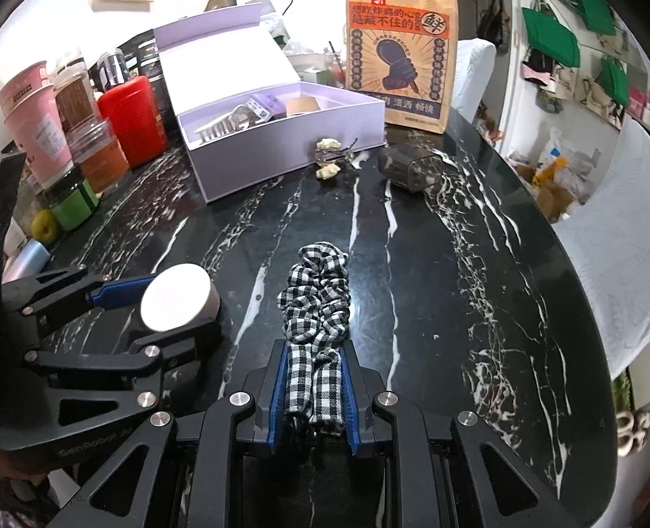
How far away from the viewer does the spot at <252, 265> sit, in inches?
7.1 inches
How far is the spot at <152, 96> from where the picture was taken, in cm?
30.5 centimetres
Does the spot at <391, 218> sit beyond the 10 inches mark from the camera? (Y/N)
N
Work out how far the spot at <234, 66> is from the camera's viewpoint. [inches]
14.1 inches
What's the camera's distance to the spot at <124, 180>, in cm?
31.0 centimetres
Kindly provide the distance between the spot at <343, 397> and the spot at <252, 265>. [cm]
11.7 centimetres
